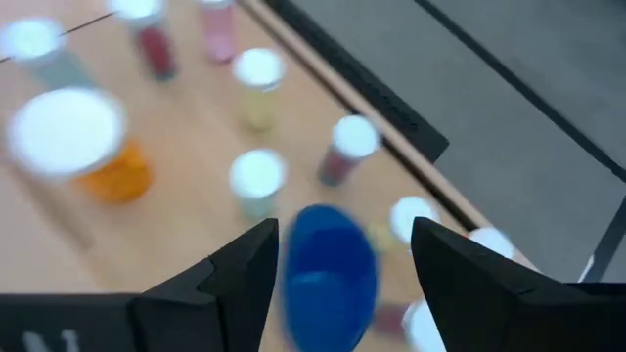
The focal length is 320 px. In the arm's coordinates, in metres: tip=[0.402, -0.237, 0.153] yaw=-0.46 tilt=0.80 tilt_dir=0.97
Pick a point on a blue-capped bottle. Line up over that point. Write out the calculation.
Blue-capped bottle: at (331, 274)
Going straight down, the gripper lands at: (335, 244)
Error right in the image ≈ -0.001 m
Error up in the image ≈ -0.011 m
Image right, in the arm's axes = (cos(yaw), sin(yaw)) = (cos(-0.46), sin(-0.46)) = (0.896, -0.444)
Image up, in the arm's axes = (-sin(yaw), cos(yaw)) = (0.444, 0.896)
Move = error right × image right + error up × image up = -0.001 × (0.896, -0.444) + (-0.011) × (0.444, 0.896) = (-0.006, -0.009) m
Goal = tip + move = (0.402, -0.237) + (-0.006, -0.009) = (0.396, -0.246) m
Length of the move = √((-0.006)² + (-0.009)²) = 0.011 m
Lined up before the move (within 0.02 m)? 0.011 < 0.02, so yes
